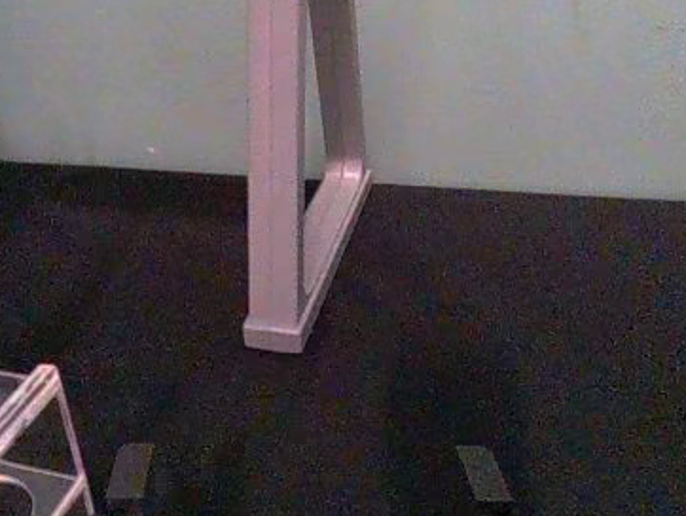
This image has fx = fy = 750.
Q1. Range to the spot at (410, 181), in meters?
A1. 0.455 meters

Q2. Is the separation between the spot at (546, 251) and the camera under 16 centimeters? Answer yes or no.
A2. no

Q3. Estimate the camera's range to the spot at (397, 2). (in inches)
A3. 16.0 inches

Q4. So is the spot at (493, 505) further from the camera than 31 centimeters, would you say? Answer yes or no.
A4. no

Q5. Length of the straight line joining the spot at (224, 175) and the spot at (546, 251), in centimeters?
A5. 20.3 centimeters

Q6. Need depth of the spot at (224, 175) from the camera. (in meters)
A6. 0.470 meters

